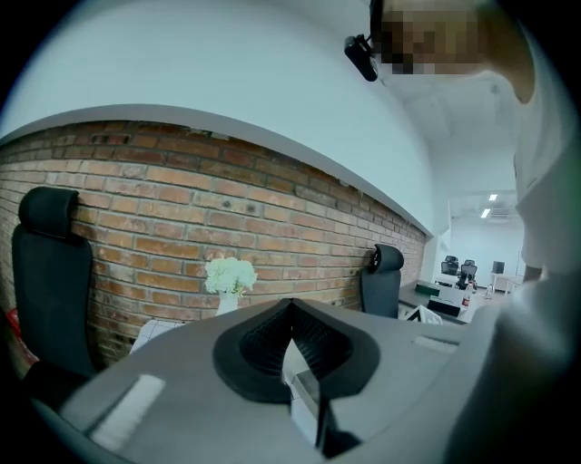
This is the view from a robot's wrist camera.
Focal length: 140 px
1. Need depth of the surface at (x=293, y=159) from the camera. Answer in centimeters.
54.1 centimeters.
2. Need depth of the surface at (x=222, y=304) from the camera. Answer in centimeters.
32.6 centimeters.
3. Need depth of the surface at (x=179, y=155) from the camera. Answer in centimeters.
35.0 centimeters.
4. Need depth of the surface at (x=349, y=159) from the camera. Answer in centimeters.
51.0 centimeters.
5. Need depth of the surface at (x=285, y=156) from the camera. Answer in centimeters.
52.3 centimeters.
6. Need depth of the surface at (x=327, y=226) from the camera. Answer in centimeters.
63.7 centimeters.
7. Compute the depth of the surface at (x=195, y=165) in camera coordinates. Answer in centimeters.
37.9 centimeters.
